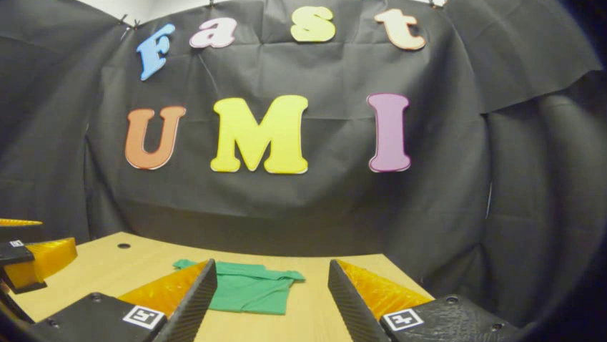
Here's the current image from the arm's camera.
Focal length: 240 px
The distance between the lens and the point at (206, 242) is 78.3cm.
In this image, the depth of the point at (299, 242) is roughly 79.4cm.
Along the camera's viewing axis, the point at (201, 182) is 77.5cm out.
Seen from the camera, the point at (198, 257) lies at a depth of 70.1cm.
